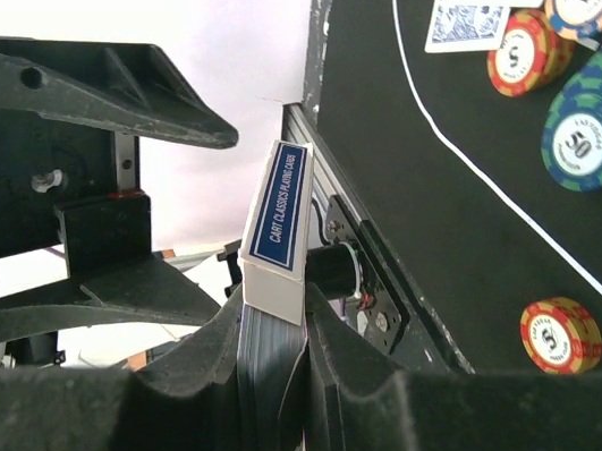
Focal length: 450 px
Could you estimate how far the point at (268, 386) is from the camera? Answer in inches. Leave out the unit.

3.8

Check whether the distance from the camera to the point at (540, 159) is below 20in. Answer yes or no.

yes

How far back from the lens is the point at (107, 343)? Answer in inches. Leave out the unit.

17.4

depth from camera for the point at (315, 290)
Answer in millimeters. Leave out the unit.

134

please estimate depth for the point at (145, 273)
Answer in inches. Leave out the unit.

9.8

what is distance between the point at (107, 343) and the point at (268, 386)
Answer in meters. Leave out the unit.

0.405

